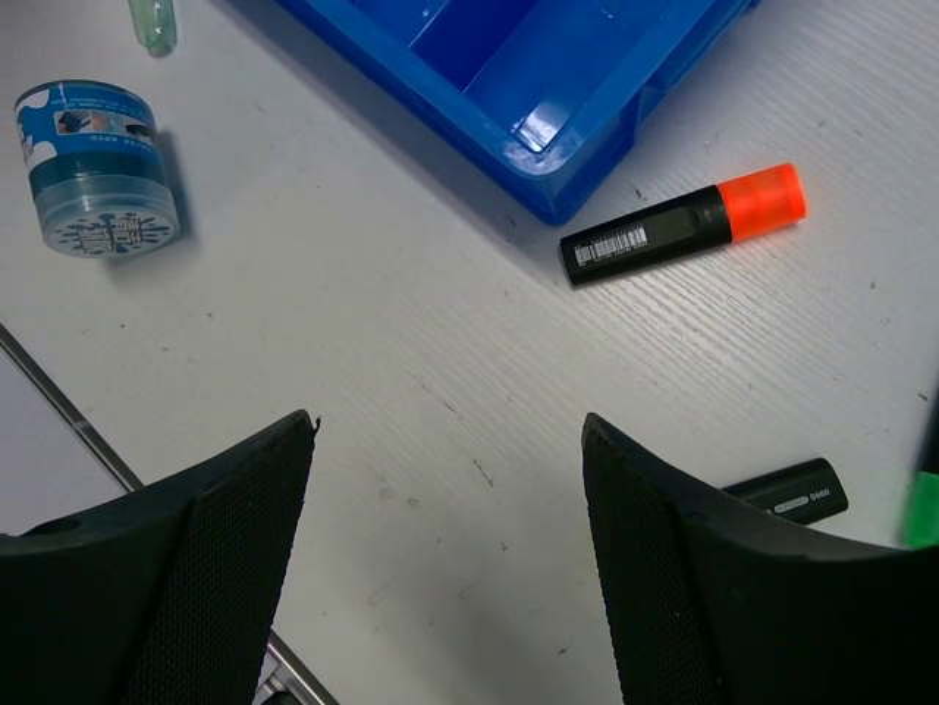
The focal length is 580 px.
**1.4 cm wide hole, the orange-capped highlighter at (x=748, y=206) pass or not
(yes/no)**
no

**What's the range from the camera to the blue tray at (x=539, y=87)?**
28.2 cm

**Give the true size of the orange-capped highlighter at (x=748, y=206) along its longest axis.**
10.4 cm

